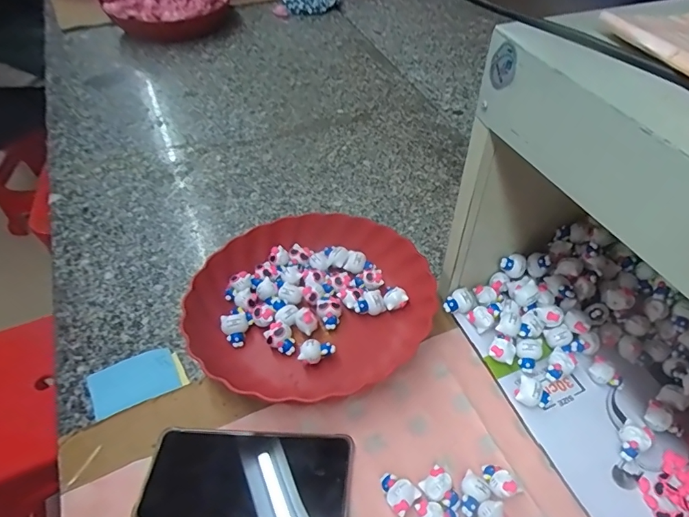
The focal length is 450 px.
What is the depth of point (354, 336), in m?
0.460
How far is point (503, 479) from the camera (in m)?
0.367
